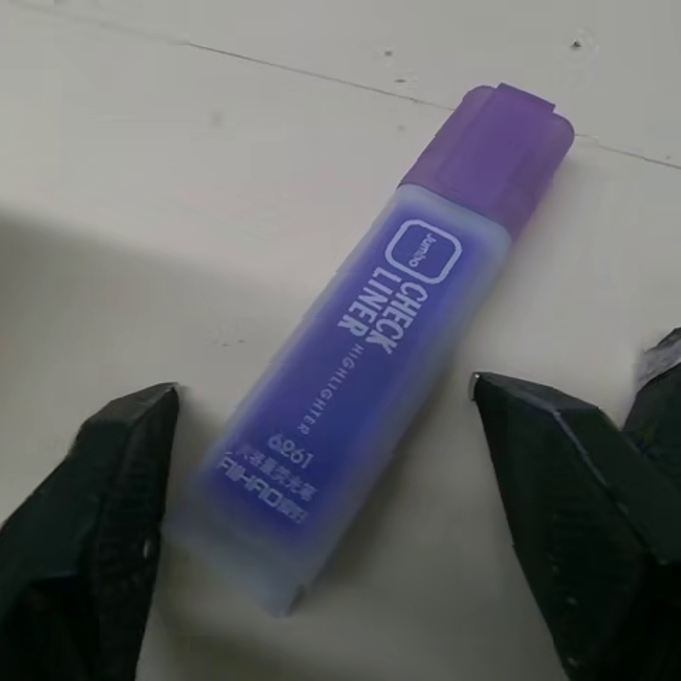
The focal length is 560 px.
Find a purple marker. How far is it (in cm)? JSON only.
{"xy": [275, 493], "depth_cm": 8.3}
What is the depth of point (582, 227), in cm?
11.5
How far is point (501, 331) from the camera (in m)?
0.107
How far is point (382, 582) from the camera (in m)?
0.089
